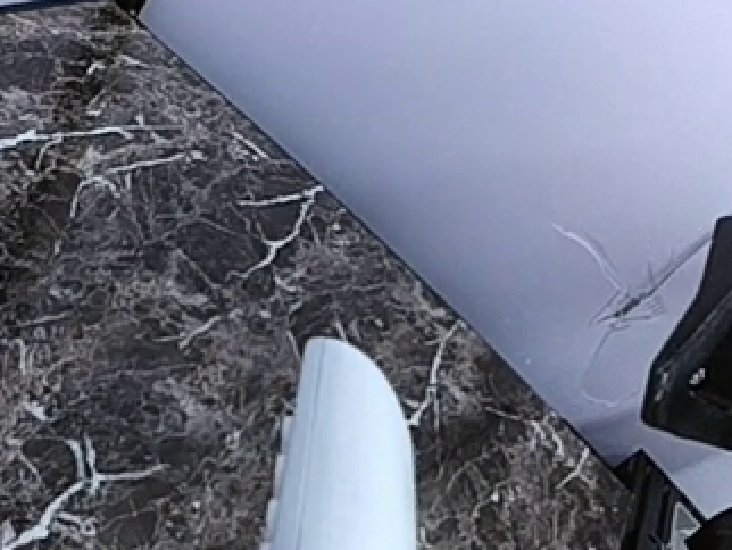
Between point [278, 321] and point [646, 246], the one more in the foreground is point [278, 321].
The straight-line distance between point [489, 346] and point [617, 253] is 14.8 cm.
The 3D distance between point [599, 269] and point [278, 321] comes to 32.7 cm.
